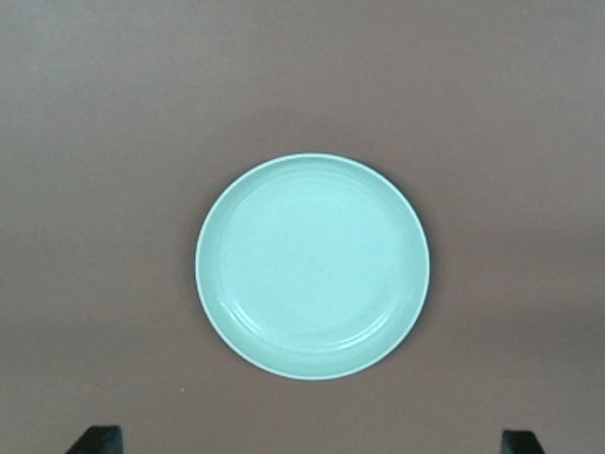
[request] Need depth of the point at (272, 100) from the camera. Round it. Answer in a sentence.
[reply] The camera sees the point at (272, 100) at a depth of 21 inches.
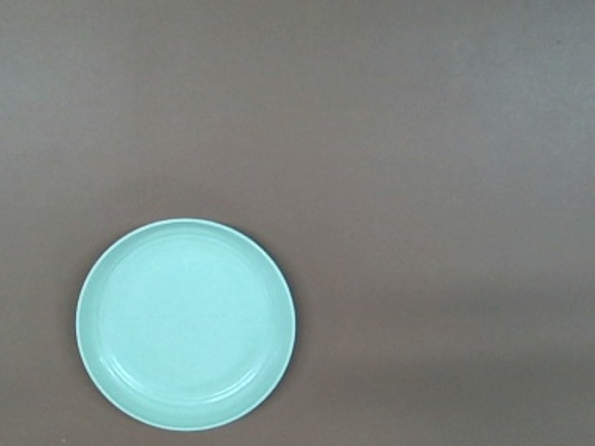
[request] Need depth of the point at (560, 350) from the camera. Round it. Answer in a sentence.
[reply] The camera sees the point at (560, 350) at a depth of 23 inches.
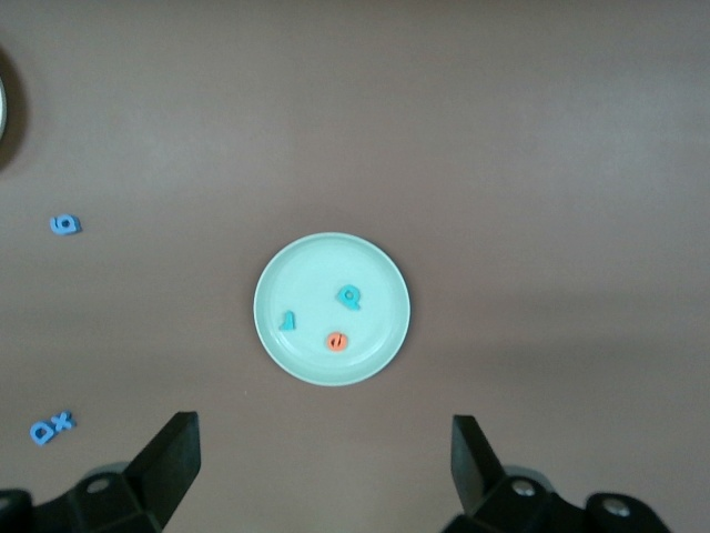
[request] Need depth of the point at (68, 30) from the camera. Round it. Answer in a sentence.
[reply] The camera sees the point at (68, 30) at a depth of 21 inches.
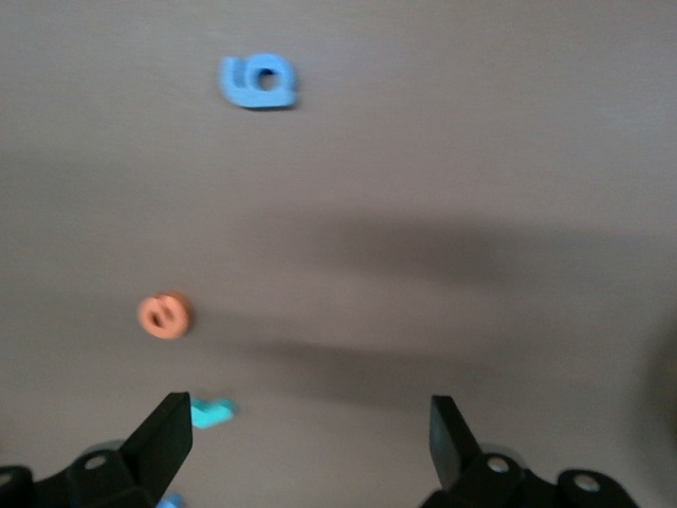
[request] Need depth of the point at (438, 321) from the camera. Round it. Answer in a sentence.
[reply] The camera sees the point at (438, 321) at a depth of 9 inches.
